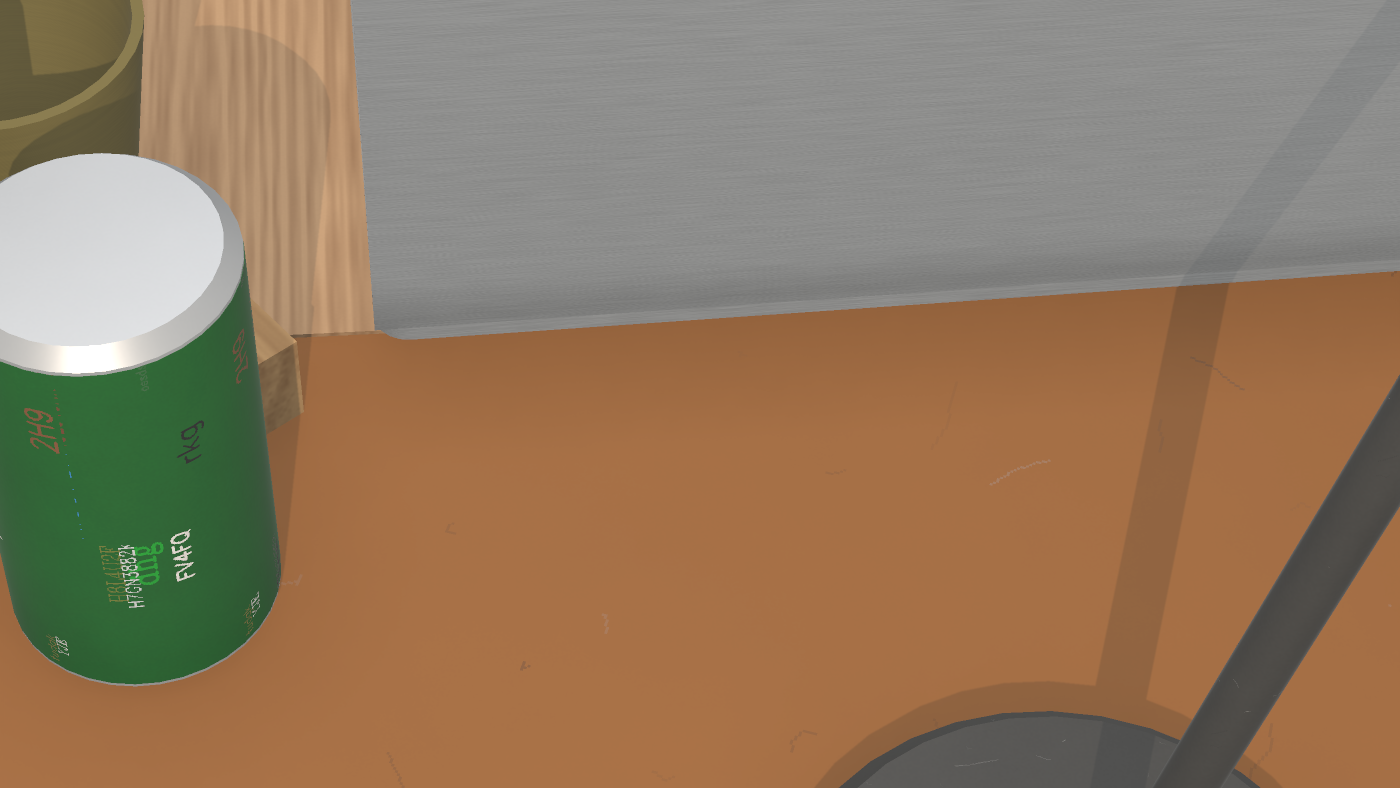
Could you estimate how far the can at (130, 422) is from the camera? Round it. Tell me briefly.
Maybe 0.63 metres.
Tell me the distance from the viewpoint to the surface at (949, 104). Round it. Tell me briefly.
0.67 metres.
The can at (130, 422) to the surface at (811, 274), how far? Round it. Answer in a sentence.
I get 0.21 metres.
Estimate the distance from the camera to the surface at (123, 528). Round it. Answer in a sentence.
It's 0.66 metres away.
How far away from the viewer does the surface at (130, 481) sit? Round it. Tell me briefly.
Looks like 0.65 metres.
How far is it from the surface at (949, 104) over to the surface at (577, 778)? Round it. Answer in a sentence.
They're about 0.18 metres apart.
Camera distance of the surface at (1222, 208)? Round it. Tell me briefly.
About 0.75 metres.
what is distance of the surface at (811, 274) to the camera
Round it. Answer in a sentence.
The depth is 0.77 metres.
